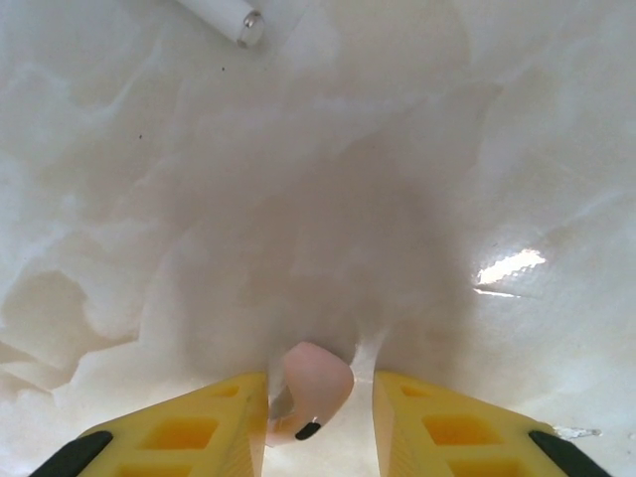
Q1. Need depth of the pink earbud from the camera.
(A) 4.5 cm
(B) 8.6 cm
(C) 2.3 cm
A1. B

